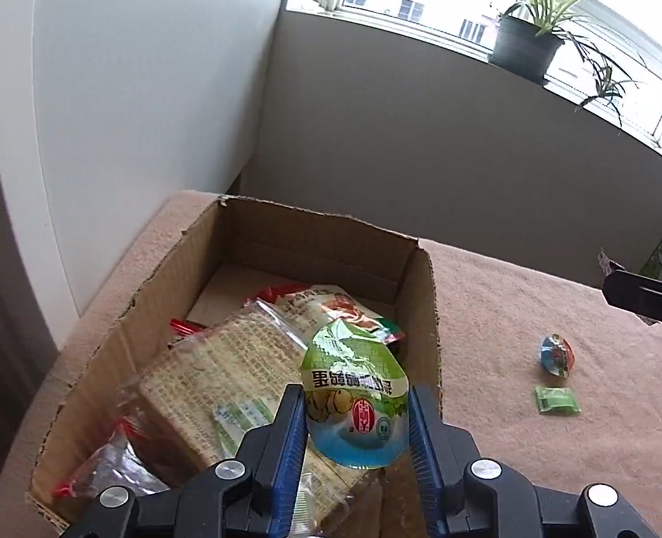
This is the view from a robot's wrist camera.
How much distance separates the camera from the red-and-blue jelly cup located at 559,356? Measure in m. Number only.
0.290
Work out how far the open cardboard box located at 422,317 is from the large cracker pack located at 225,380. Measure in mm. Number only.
134
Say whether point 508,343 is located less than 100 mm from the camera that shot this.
no
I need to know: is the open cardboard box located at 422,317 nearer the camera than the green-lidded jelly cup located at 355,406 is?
no
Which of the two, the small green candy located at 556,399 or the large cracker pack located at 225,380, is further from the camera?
small green candy
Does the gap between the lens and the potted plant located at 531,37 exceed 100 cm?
no
